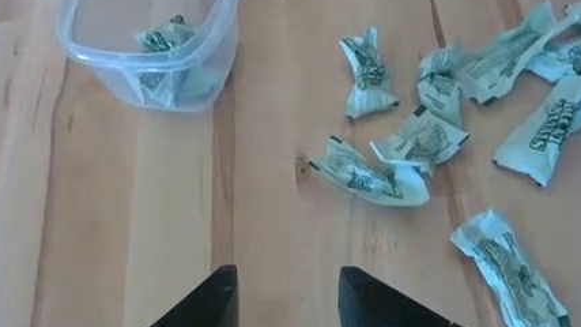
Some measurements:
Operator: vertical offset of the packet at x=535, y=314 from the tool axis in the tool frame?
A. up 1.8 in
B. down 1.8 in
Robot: B.
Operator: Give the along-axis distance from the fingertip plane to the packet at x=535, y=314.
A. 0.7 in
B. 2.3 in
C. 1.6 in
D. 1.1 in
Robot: B.
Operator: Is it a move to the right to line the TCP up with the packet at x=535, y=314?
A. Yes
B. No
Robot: A.
